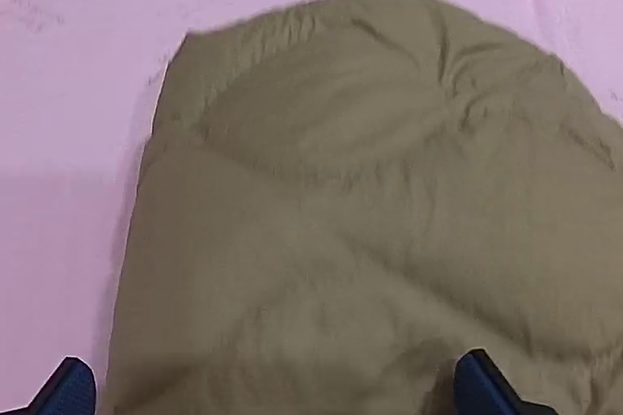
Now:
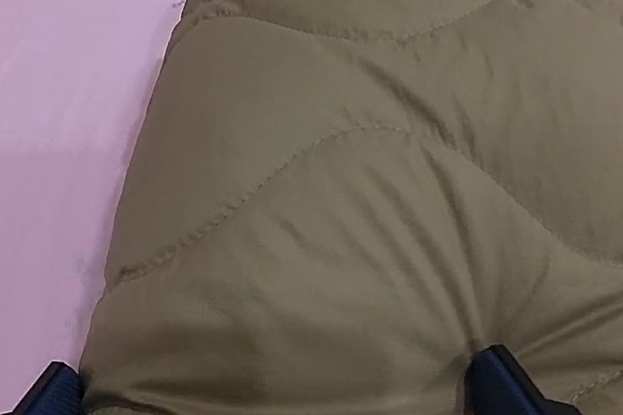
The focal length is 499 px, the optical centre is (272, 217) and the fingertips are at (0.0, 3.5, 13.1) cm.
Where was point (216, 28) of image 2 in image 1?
[182, 161]
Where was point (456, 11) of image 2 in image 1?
[400, 145]
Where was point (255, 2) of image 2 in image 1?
[217, 132]
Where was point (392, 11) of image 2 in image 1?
[341, 149]
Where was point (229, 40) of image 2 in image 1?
[194, 175]
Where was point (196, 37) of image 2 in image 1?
[164, 169]
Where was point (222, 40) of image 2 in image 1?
[189, 176]
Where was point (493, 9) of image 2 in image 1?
[435, 139]
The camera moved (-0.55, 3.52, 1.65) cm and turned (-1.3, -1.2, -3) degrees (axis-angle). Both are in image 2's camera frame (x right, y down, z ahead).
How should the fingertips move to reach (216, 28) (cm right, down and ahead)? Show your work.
Match in image 1: (182, 161)
Lens distortion: too large to triangulate
Estimated depth ≈ 15.1 cm
Right of the camera ≈ -1.8 cm
Down from the camera ≈ -6.1 cm
Offset = (right, down, depth) - fingertips = (-1.8, -6.1, 15.1) - (0.0, 3.5, 13.1) = (-1.8, -9.6, 2.0) cm
If I closed now, would that point be between the fingertips? no
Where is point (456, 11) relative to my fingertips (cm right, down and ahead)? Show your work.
Match in image 1: (400, 145)
Lens distortion: too large to triangulate
Estimated depth ≈ 13.6 cm
Right of the camera ≈ 5.7 cm
Down from the camera ≈ -6.3 cm
Offset = (right, down, depth) - fingertips = (5.7, -6.3, 13.6) - (0.0, 3.5, 13.1) = (5.7, -9.8, 0.5) cm
If I closed now, would that point be between the fingertips? no
